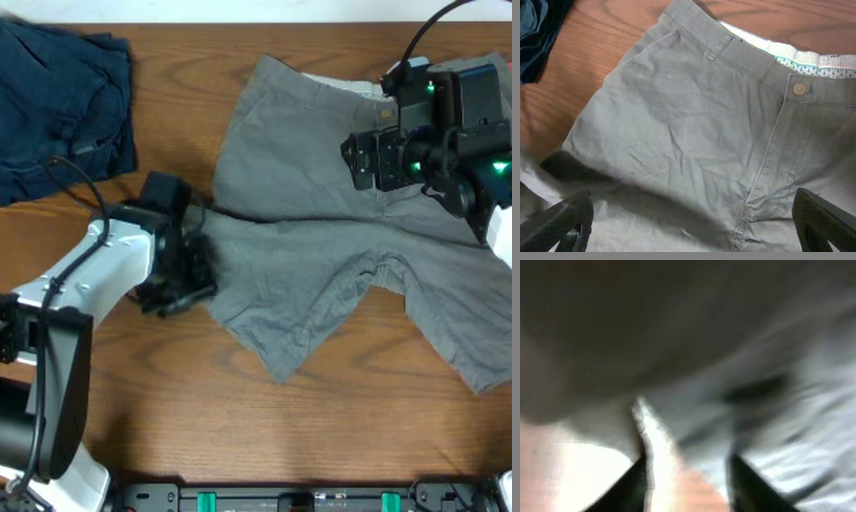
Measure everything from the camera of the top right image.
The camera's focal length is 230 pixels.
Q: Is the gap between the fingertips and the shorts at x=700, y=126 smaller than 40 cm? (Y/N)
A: Y.
